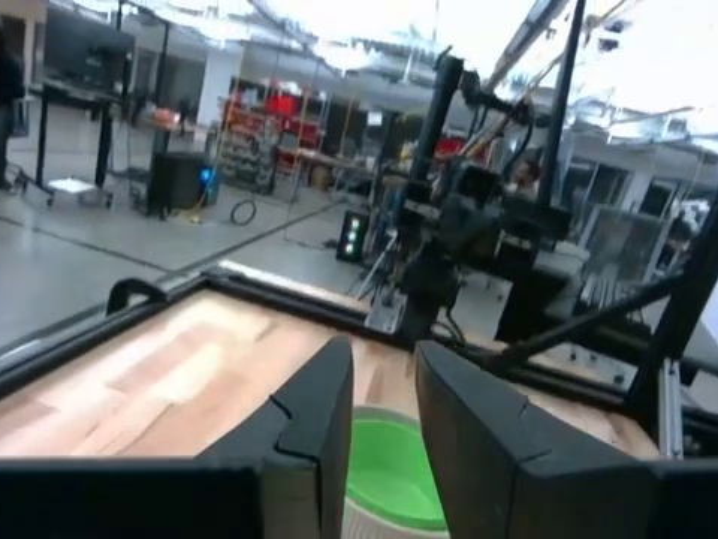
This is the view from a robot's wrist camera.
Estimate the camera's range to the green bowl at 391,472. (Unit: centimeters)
44.6 cm.
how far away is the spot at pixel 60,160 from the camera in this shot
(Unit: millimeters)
4261 mm.
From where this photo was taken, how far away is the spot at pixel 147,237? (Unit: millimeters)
3414 mm.
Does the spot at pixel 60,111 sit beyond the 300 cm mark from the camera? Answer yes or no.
Yes.
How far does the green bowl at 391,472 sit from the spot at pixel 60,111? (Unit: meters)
4.679 m.
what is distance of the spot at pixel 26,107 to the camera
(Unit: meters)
3.633 m.
